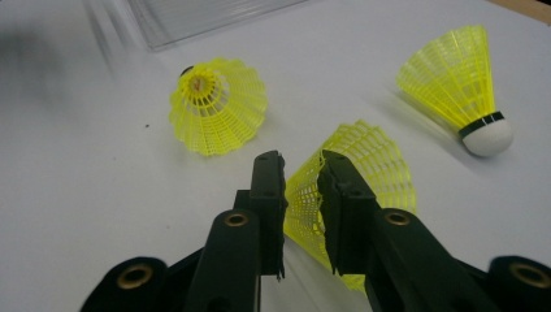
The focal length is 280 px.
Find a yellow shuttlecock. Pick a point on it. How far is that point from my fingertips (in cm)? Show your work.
Where the fingertips would meet: pixel (297, 172), depth ≈ 11.2 cm
Yellow shuttlecock: pixel (445, 76), depth ≈ 18.8 cm
Ahead = object depth - fingertip depth = 18.8 - 11.2 = 7.6 cm
Right of the fingertips ≈ 10.5 cm
Down from the fingertips ≈ -6.0 cm
Total distance = sqrt(ahead^2 + right^2 + down^2) = sqrt(7.6^2 + 10.5^2 + (-6.0)^2) = 14.3 cm
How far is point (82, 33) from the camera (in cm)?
30.1
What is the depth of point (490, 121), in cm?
17.7
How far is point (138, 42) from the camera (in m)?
0.289
